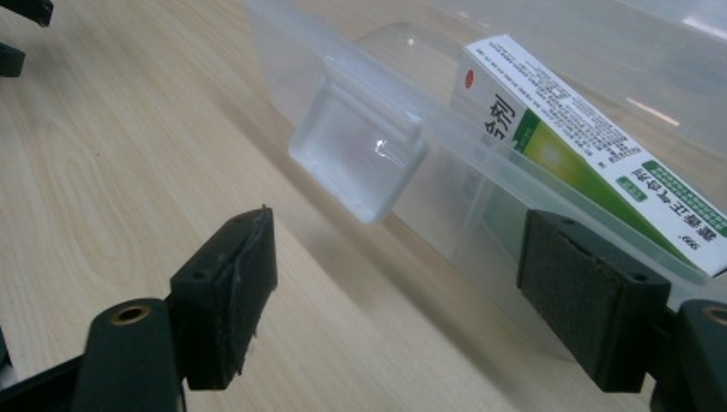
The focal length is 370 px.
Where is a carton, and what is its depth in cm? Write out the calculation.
Position in the image: (592, 145)
Endpoints: (462, 56), (719, 270)
Size in the image = sqrt((719 - 462)**2 + (270 - 56)**2) = 334 px
Real size ~ 13.6 cm
Distance from the camera = focal length * real size / size in the image = 370 * 13.6 / 334 = 15.1 cm
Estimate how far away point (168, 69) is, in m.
0.328
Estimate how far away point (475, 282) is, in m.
0.212
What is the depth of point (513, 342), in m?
0.198
